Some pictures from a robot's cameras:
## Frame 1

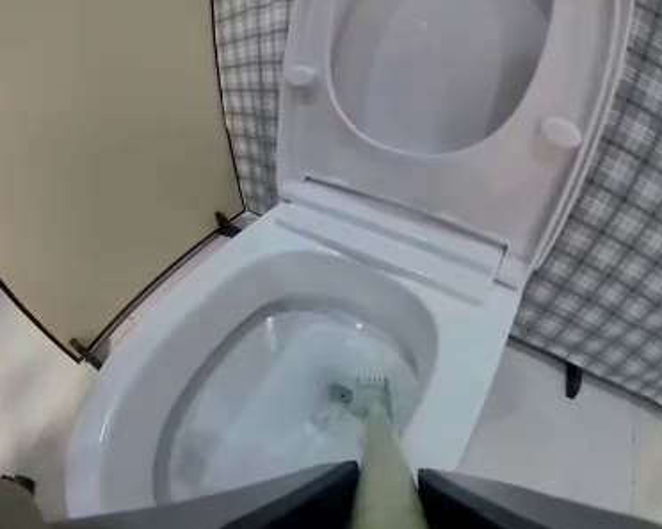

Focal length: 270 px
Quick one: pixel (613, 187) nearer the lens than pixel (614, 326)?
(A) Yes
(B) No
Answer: (A) Yes
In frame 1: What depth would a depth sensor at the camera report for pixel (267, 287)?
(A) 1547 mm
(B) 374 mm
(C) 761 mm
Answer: (B) 374 mm
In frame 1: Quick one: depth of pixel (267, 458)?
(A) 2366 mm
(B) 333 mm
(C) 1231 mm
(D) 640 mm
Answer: (B) 333 mm
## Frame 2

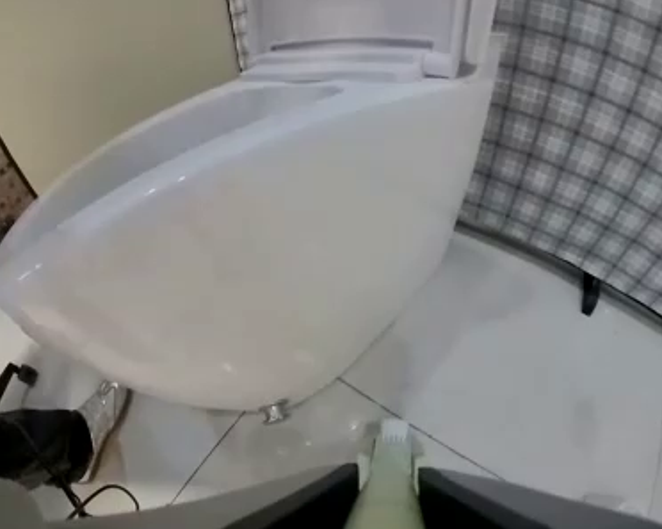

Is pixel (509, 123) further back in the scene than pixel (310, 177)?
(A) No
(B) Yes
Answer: (B) Yes
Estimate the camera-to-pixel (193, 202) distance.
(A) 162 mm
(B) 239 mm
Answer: (A) 162 mm
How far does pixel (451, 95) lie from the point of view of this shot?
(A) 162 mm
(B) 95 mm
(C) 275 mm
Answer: (C) 275 mm
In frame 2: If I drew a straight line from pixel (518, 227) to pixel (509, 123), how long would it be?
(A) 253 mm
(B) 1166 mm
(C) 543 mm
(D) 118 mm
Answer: (A) 253 mm
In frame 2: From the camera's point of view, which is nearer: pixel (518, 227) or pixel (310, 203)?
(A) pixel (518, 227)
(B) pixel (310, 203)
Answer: (B) pixel (310, 203)
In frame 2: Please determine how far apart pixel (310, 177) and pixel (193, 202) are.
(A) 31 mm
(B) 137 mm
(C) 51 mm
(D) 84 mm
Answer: (D) 84 mm
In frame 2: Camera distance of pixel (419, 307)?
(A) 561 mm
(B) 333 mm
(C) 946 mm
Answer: (A) 561 mm
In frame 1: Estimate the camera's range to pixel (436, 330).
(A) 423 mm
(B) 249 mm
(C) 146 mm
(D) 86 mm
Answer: (B) 249 mm
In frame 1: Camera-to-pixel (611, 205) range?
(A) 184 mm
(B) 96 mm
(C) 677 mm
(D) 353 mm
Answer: (D) 353 mm
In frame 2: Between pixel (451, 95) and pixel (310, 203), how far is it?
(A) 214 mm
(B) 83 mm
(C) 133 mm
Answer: (A) 214 mm
